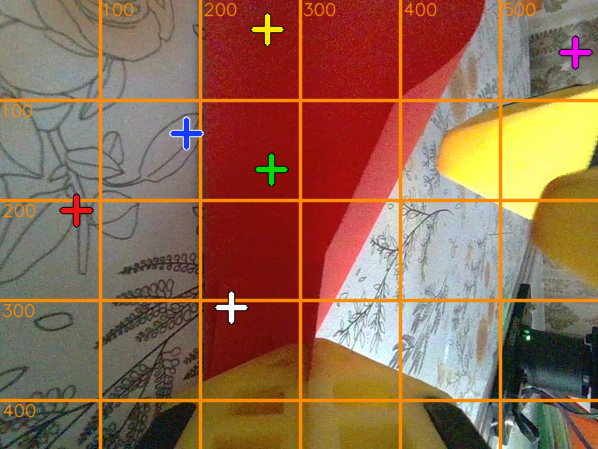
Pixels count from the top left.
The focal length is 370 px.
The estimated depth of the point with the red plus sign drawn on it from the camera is 6 cm.
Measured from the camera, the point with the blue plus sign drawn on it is 8 cm away.
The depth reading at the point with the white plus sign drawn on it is 9 cm.
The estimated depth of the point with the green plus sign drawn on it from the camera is 9 cm.
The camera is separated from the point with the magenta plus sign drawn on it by 51 cm.
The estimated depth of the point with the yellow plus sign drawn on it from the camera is 9 cm.
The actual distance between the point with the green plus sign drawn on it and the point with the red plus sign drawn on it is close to 4 cm.
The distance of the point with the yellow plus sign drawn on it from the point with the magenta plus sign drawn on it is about 61 cm.
